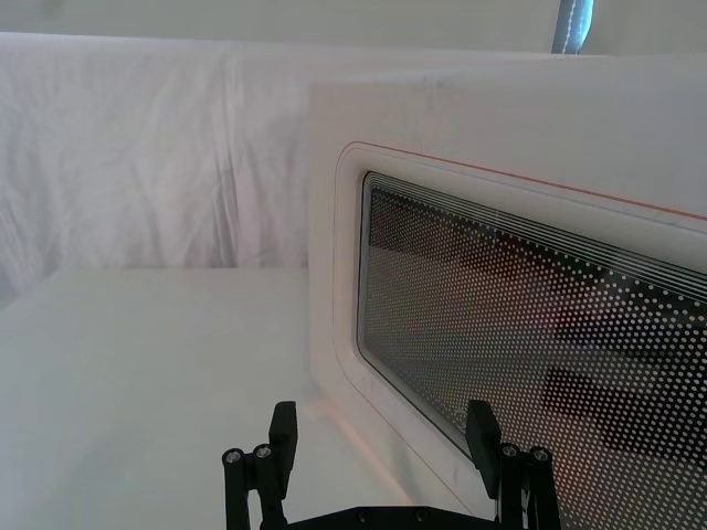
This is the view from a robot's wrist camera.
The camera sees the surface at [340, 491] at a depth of 28.3 cm.
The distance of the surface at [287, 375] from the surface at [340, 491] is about 13.4 cm.
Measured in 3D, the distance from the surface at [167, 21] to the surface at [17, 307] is 56.8 cm.
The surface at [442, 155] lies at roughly 19.0 cm from the camera.
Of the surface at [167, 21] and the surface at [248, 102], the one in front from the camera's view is the surface at [248, 102].
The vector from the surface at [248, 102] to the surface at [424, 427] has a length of 51.6 cm.
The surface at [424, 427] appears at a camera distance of 24.5 cm.
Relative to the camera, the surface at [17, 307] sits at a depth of 49.1 cm.
